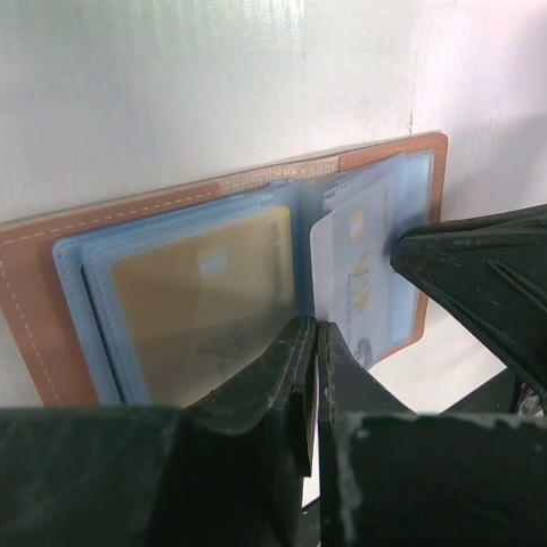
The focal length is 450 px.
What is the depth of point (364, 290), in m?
0.179
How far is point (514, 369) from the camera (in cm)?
15.9
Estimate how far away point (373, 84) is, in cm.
14.9
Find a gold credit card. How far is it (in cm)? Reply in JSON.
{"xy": [205, 299], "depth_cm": 13.8}
